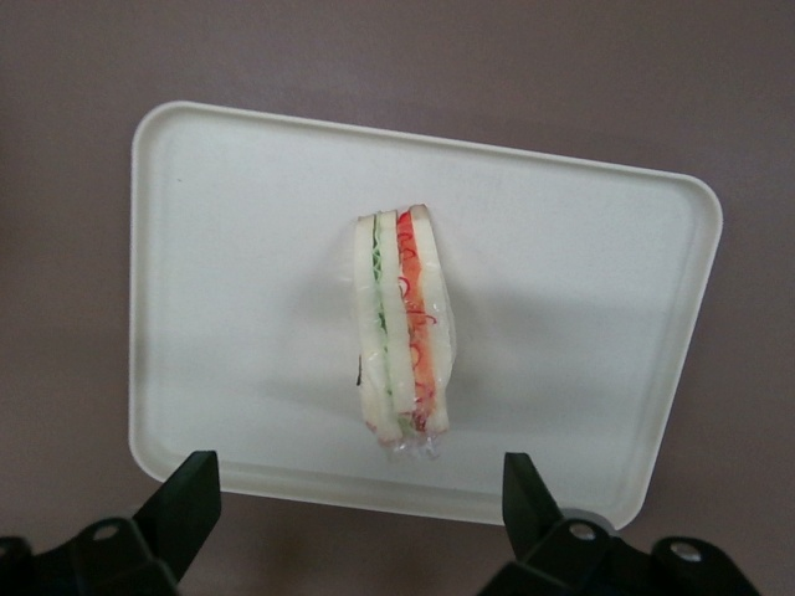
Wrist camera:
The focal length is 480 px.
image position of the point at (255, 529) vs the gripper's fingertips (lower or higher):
lower
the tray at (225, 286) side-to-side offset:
left by 0.106 metres
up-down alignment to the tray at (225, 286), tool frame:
up by 0.037 metres
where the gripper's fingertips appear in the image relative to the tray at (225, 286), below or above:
below
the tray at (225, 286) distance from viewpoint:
0.328 metres
